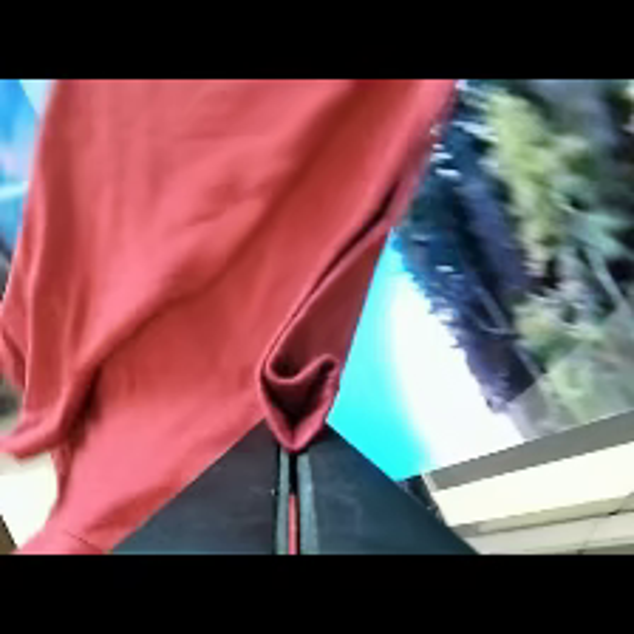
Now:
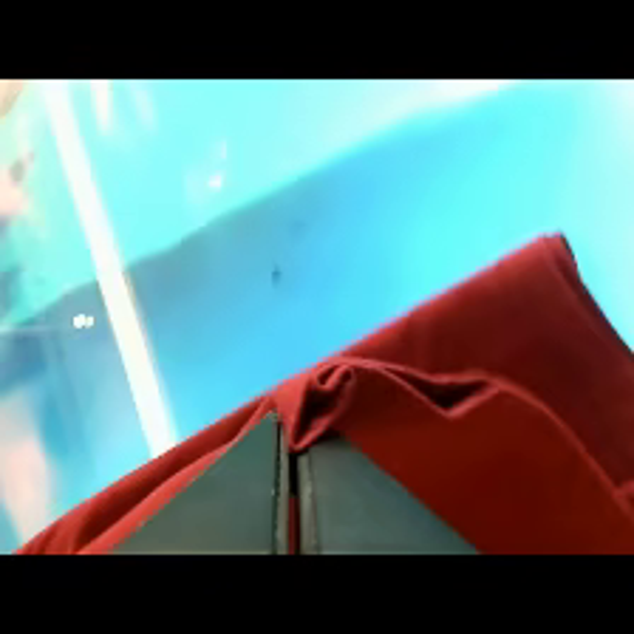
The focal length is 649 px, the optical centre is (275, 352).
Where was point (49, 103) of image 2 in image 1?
out of view
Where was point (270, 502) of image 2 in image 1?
on the gripper
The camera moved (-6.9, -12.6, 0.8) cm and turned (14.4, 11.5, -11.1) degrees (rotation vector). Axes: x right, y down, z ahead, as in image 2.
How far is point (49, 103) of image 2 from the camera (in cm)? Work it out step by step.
Same point in image 1: out of view, so can't triangulate
Depth ≈ 43.5 cm
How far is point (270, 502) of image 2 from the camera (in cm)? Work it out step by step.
Same point in image 1: it moves with the camera, so can't triangulate
Depth ≈ 11.4 cm
